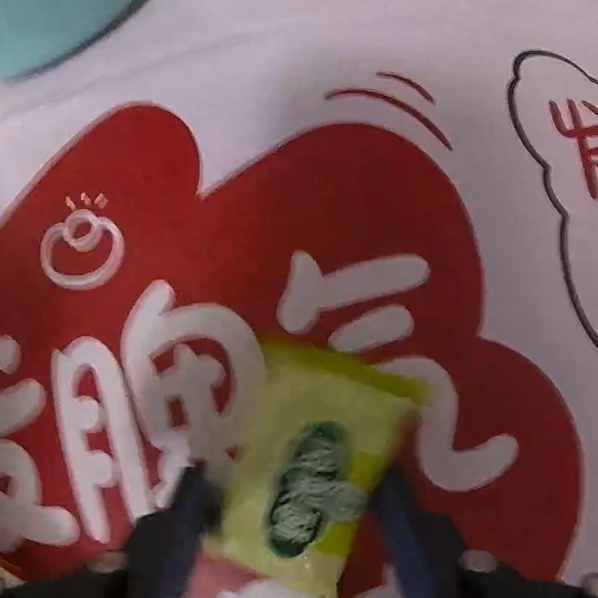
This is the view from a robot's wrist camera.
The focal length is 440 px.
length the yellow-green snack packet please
~0.064 m
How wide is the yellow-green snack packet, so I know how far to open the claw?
~0.035 m
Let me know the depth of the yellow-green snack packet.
~0.112 m
